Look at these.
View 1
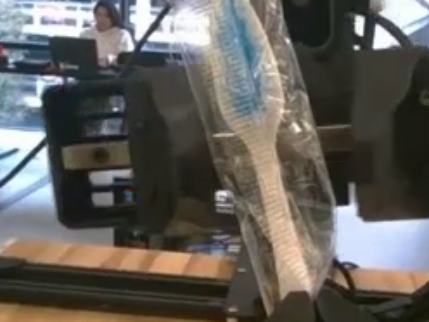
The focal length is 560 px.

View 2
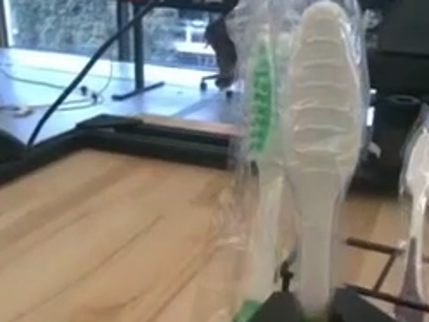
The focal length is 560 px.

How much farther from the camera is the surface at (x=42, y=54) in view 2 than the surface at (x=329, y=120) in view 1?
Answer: 499.2cm.
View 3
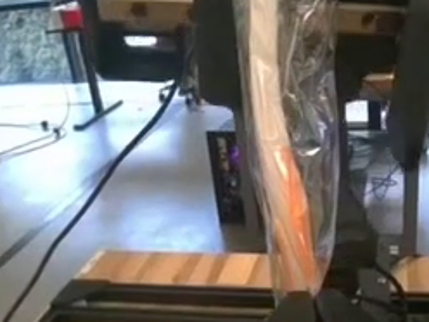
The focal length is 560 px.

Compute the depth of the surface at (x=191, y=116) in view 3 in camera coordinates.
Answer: About 457.4cm.
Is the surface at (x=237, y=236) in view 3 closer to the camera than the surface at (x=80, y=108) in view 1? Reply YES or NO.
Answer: NO.
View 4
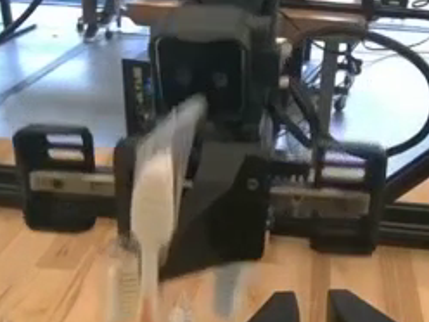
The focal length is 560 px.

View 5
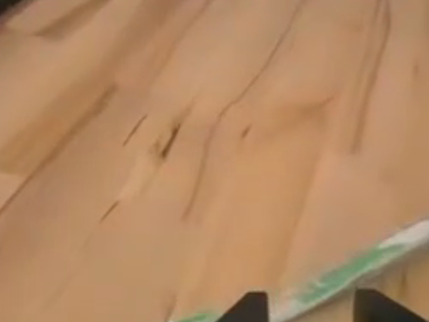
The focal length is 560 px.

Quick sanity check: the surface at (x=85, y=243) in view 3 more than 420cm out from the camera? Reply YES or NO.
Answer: NO.
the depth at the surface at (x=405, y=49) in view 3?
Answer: About 16.2cm.
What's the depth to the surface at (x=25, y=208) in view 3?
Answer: About 333.3cm.
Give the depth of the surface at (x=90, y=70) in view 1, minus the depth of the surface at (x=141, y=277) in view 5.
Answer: 363.7cm.
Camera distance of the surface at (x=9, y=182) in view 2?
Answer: About 57.6cm.
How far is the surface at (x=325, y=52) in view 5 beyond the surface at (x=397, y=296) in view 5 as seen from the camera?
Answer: About 15.3cm.
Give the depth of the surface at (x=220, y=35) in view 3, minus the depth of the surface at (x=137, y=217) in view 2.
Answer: -31.4cm.
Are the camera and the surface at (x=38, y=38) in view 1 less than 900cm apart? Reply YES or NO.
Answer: YES.
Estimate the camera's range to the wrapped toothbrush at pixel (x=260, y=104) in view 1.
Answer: About 12.2cm.
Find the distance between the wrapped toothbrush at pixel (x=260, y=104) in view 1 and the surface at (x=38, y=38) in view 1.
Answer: About 459.5cm.
